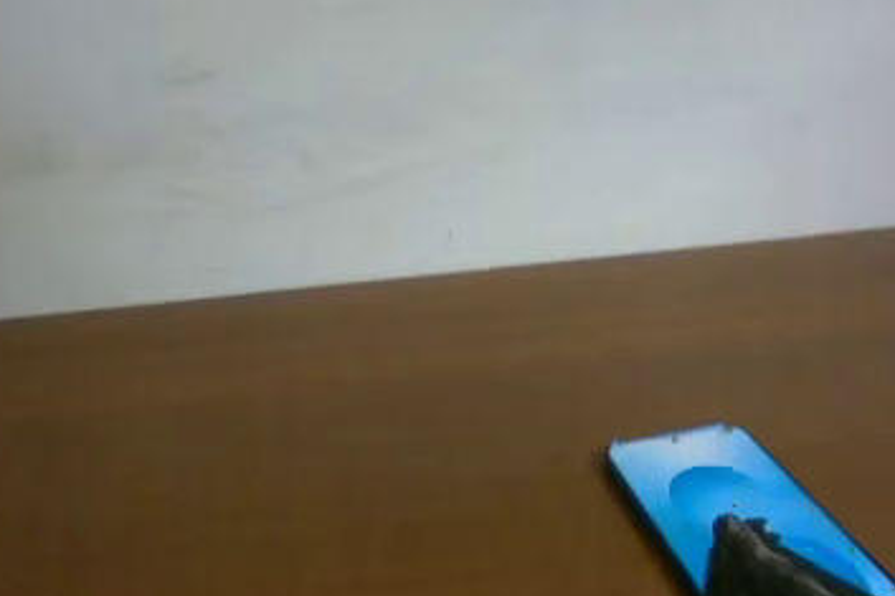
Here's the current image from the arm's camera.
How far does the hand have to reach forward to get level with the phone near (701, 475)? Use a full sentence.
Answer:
Depth-wise, along the approach, the phone near (701, 475) lies in front of the fingers by 240 millimeters.
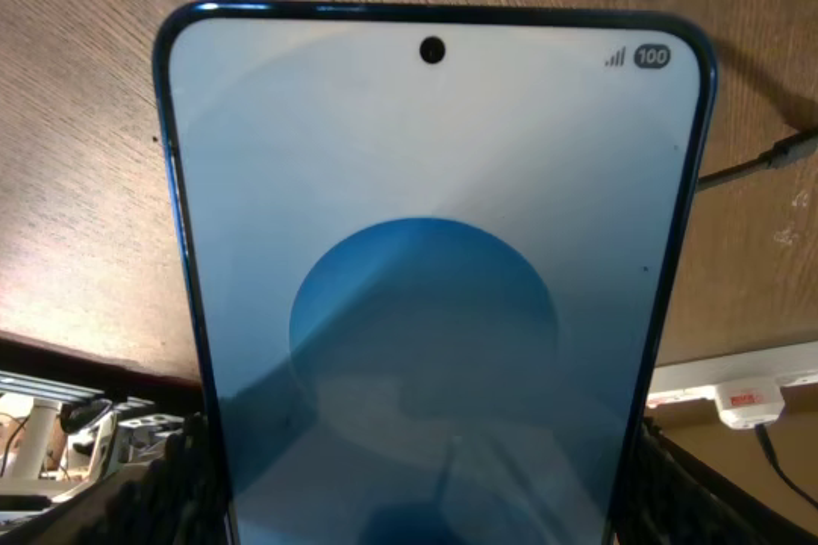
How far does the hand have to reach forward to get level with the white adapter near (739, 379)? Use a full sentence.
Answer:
Depth-wise, along the approach, the white adapter near (739, 379) lies in front of the fingers by 281 millimeters.
